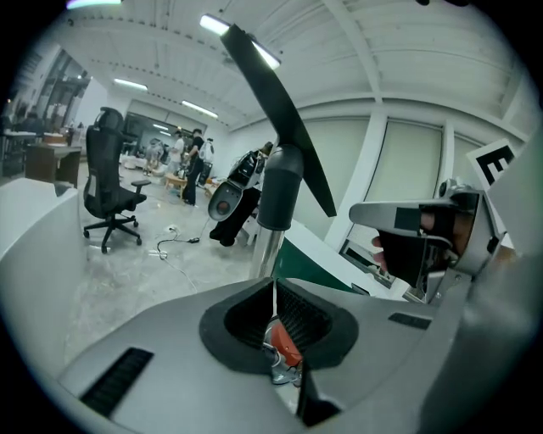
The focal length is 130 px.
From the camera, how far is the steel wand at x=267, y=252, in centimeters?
14.4 cm
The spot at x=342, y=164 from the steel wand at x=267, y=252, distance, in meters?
2.031 m
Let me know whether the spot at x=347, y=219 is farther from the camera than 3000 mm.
Nope
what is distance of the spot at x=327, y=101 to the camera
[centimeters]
165.3 cm
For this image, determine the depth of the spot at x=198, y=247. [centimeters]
136.8 cm
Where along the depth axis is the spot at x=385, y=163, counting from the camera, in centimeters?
126.2 cm
